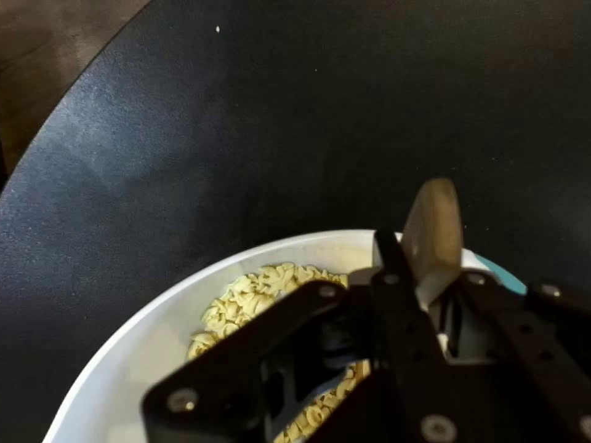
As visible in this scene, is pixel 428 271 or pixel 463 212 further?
pixel 463 212

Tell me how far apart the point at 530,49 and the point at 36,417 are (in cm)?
53.5

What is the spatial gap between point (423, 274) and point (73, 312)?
0.33 m

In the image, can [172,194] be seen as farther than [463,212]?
No

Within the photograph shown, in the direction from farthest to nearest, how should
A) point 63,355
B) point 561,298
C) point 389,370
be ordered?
point 63,355
point 561,298
point 389,370

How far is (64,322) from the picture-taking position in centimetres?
37.4

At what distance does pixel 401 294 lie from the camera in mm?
118

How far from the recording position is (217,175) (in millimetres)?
376

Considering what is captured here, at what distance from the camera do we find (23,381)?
0.38m

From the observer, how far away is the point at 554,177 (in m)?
0.43

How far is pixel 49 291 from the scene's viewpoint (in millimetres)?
368

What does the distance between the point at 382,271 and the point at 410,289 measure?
0.01m

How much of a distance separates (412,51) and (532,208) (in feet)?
0.65

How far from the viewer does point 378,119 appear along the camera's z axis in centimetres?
39.2

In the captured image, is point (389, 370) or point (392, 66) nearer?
point (389, 370)

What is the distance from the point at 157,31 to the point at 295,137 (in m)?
0.13

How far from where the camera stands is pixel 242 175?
37.9 cm

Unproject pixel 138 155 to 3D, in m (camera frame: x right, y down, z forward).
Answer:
(-0.121, -0.052, 0.363)

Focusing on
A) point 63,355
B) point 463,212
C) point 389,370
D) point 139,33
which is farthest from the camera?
point 463,212

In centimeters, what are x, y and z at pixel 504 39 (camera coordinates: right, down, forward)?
(19.1, -16.6, 40.0)

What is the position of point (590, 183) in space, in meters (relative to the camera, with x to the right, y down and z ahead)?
(0.303, -0.040, 0.443)

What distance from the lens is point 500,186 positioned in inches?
16.75

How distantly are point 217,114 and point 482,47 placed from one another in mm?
245
